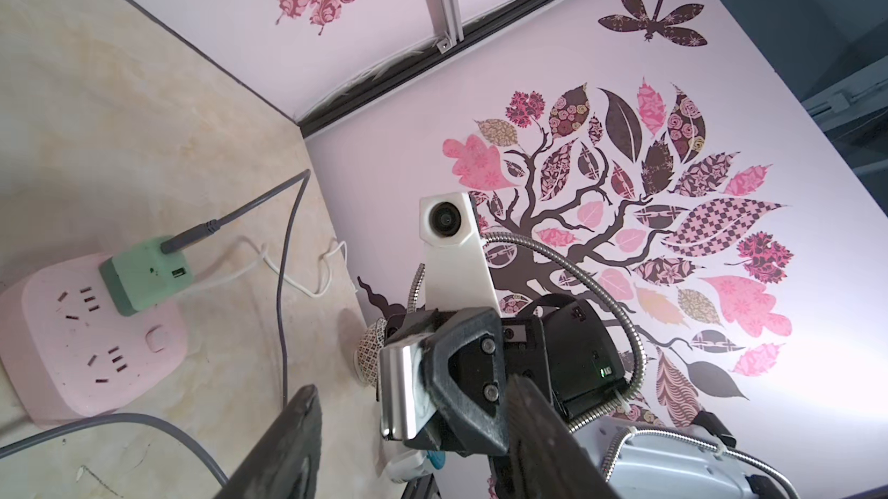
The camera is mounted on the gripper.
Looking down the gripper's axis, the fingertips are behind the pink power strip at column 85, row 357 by 95mm.
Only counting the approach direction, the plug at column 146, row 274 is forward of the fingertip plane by 137mm.
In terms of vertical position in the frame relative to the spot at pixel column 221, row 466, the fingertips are further up.
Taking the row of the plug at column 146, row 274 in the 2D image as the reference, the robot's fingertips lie below it.
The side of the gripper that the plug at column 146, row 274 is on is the left.
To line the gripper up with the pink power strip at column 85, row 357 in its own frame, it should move 201mm to the left and 94mm down.
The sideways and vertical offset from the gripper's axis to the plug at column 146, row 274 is 182mm to the left and 67mm down.
